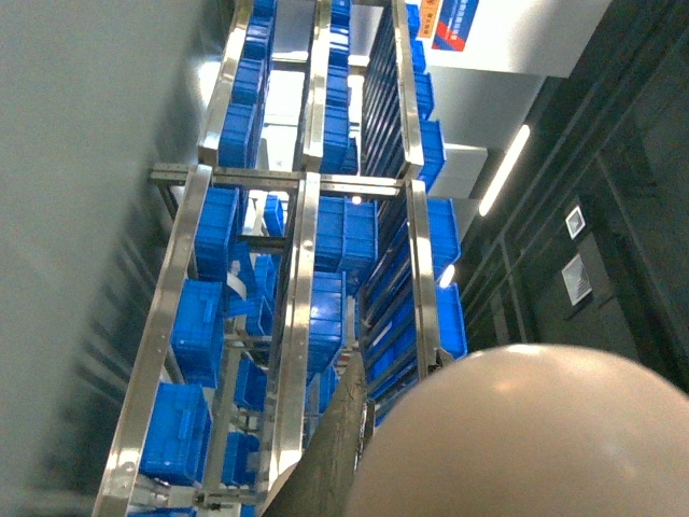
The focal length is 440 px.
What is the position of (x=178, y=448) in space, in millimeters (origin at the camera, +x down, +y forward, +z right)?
(662, 1551, -645)

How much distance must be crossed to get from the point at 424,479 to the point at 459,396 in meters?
0.014

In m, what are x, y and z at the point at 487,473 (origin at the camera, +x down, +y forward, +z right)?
(0.030, 0.061, 0.019)

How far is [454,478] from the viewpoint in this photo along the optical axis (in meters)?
0.063

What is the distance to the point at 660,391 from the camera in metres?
0.068

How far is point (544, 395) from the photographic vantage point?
6.7 centimetres

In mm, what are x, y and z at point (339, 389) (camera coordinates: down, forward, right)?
(24, 85, -3)

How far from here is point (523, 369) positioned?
7.2 cm

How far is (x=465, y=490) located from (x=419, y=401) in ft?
0.058

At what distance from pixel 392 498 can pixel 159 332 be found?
1815 mm

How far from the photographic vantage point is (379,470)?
71 mm

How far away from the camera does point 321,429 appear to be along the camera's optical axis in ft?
0.257

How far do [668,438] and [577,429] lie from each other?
0.012 meters

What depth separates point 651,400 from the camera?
0.215 feet

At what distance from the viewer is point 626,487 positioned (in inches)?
2.24

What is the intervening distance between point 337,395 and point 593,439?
0.145ft

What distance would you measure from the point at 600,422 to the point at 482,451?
18mm

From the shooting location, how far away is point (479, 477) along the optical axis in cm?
6.1
